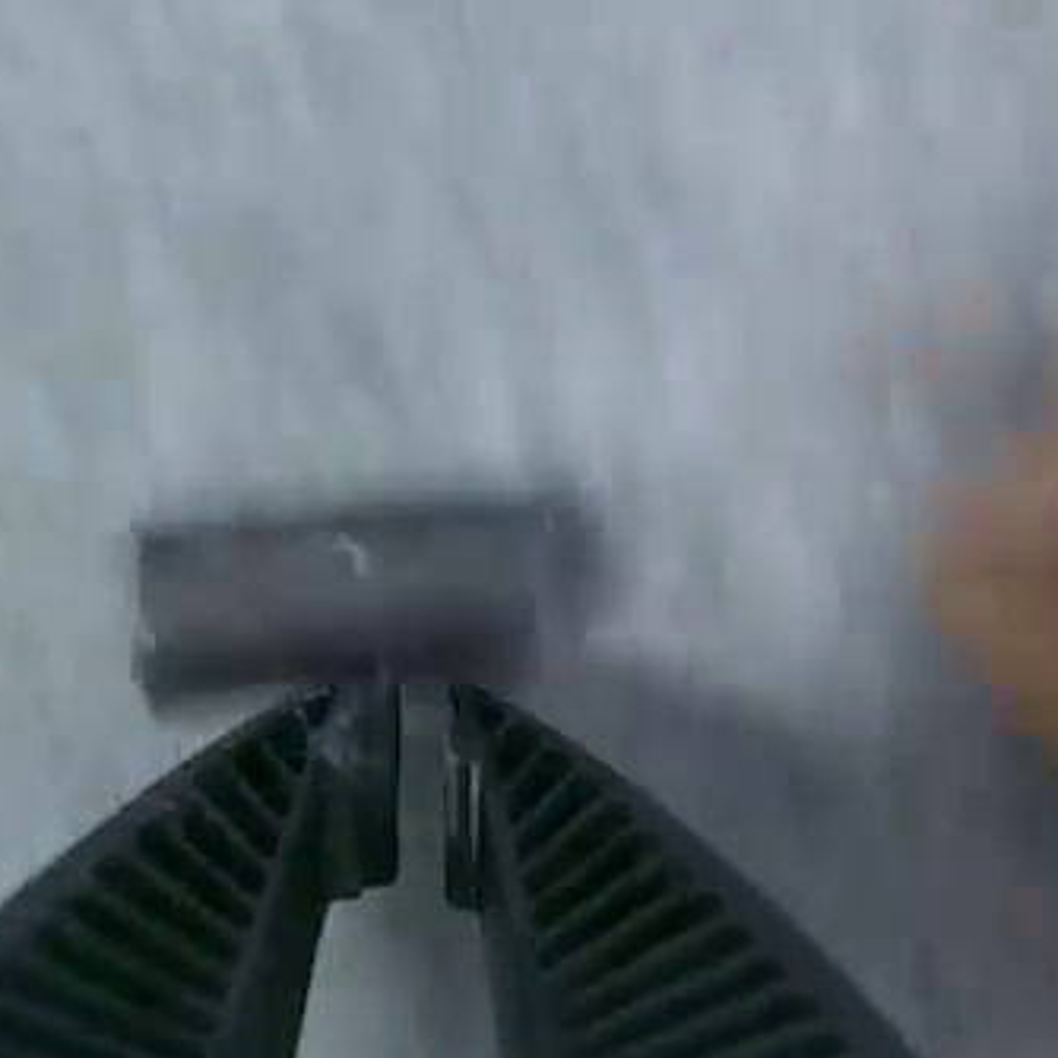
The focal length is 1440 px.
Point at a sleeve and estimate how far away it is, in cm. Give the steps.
Position in the image: (359, 593)
Edges: (138, 611), (596, 574)
Size in the image = √((596 - 138)² + (611 - 574)²) = 459 px
Actual size ≈ 4.5 cm
Depth = focal length · actual size / size in the image = 1440 · 4.5 / 459 = 14.1 cm
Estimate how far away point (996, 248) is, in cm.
15.2
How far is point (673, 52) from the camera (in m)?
0.148
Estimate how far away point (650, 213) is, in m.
0.147
